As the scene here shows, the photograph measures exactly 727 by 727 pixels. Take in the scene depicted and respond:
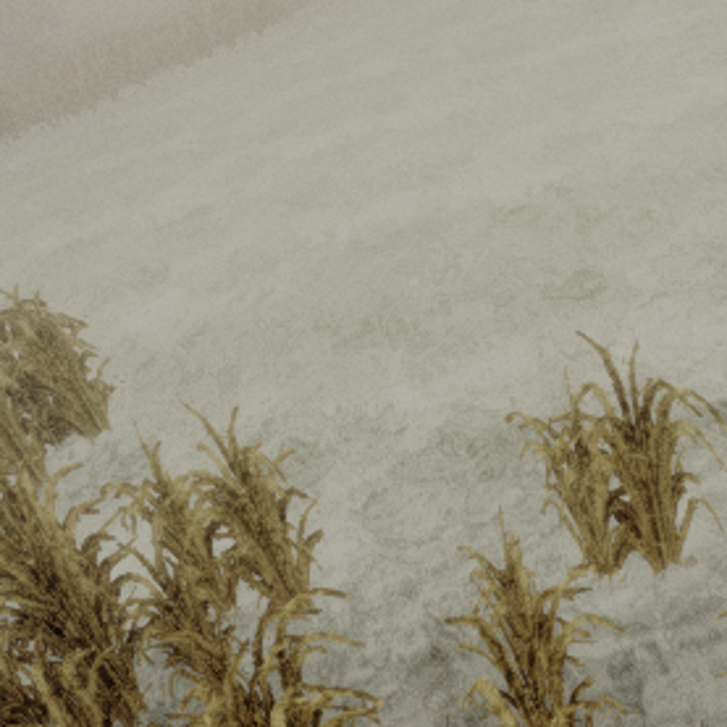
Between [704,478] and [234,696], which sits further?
[704,478]

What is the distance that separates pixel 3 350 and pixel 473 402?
183 inches

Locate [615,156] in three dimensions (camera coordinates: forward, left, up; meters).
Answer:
(11.91, -3.73, 3.07)

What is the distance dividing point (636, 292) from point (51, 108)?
25.3 meters

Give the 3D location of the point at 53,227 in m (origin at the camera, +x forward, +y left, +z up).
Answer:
(18.11, 6.30, 2.87)

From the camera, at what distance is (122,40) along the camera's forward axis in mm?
32053

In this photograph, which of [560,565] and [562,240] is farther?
[562,240]

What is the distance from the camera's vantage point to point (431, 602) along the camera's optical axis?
6000 millimetres

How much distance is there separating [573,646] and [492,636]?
7.06 feet

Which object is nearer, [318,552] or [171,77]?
[318,552]

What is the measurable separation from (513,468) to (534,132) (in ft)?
28.3

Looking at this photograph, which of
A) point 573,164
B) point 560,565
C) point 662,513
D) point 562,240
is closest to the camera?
point 662,513

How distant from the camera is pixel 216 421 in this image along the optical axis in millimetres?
9283

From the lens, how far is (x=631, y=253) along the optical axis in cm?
936

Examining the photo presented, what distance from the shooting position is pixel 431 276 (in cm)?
1056

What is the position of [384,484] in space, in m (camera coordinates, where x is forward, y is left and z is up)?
(7.35, -0.21, -1.03)

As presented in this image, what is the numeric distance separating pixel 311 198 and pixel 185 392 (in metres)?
5.73

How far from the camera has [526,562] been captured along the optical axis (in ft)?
19.6

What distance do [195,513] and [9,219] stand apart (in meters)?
16.0

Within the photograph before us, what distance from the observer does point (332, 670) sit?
19.0ft

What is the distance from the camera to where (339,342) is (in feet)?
32.5

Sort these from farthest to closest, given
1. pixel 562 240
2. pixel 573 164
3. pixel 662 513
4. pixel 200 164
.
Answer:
pixel 200 164 → pixel 573 164 → pixel 562 240 → pixel 662 513

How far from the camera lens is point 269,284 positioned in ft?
39.5
